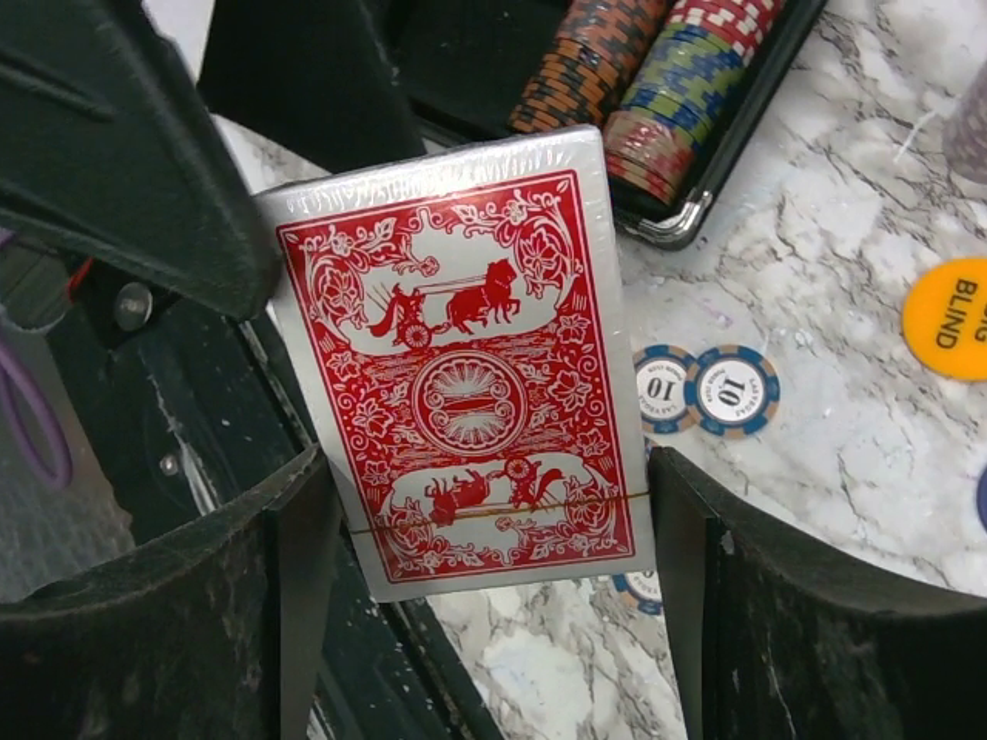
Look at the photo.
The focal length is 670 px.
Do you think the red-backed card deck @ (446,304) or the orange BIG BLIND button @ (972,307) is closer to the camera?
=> Closer: the red-backed card deck
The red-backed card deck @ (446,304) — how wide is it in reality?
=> Just about 61 mm.
